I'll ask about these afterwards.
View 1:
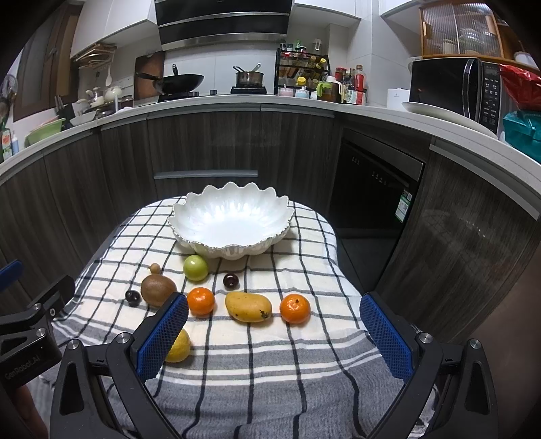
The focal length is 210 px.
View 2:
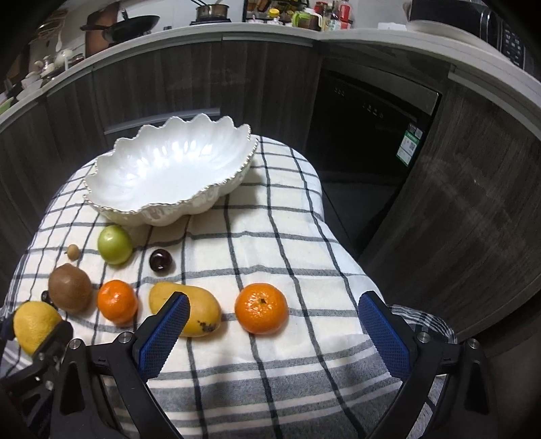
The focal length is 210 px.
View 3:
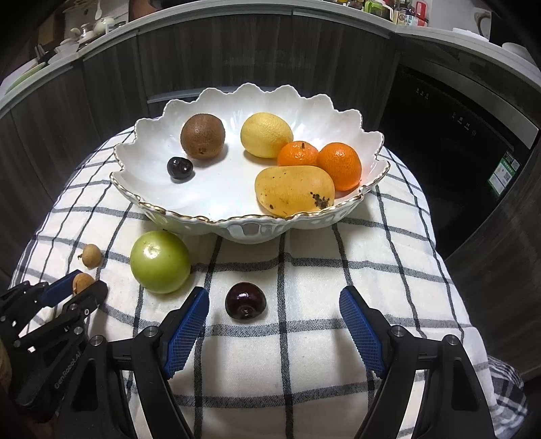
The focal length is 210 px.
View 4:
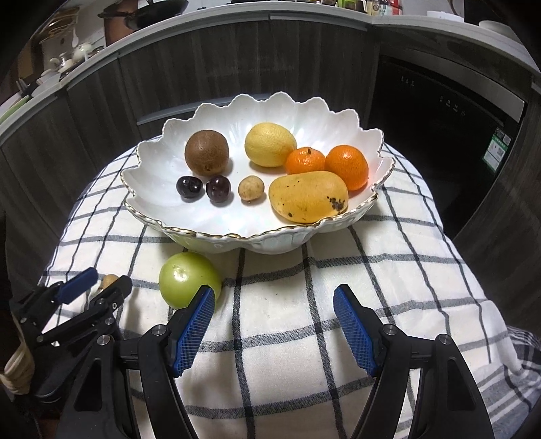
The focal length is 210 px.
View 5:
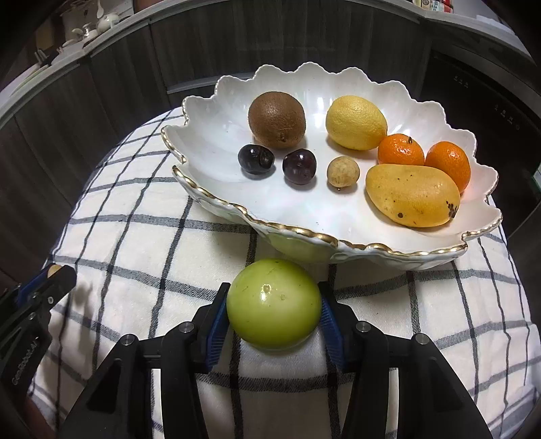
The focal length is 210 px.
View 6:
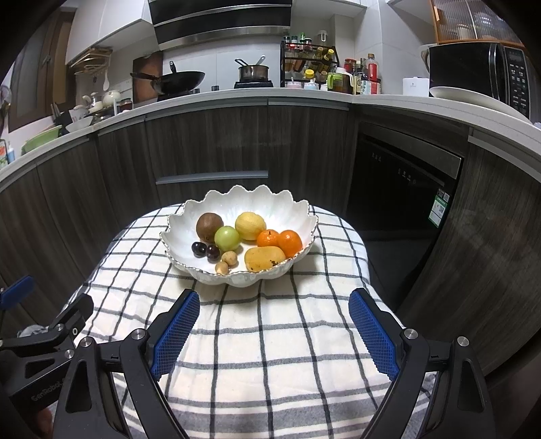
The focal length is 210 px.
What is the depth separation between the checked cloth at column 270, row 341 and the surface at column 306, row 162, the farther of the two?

~66.7 cm

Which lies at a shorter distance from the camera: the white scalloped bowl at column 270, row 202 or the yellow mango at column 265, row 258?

The yellow mango

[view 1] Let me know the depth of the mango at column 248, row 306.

~28.9 cm

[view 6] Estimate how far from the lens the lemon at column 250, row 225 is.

~38.3 cm

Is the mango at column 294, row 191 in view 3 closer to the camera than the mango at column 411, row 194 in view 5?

No

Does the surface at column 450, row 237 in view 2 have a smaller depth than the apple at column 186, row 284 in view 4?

No

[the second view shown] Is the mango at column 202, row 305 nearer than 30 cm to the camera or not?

Yes

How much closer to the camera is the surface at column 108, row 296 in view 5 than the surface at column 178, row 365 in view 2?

2.7 cm

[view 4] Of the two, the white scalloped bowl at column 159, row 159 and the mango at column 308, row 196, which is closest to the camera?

The mango

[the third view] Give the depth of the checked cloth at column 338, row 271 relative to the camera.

~16.9 cm

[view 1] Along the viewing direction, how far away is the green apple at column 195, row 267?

~34.8 cm

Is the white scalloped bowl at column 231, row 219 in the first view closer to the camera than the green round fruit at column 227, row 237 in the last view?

No

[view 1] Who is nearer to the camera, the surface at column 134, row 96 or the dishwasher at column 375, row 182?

The dishwasher at column 375, row 182

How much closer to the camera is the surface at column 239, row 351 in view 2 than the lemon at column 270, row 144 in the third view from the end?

4.8 cm

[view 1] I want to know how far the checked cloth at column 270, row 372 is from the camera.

~23.5 cm

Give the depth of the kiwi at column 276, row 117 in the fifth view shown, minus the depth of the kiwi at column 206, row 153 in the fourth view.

-5.5 cm

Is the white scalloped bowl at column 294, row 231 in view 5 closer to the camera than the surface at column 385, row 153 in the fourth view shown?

Yes

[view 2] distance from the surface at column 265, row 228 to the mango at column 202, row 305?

~13.7 cm

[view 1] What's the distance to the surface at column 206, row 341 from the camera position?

~26.5 cm

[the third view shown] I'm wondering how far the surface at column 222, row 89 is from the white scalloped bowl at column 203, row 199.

~69.4 cm

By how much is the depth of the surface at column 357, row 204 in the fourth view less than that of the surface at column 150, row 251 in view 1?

26.0 cm

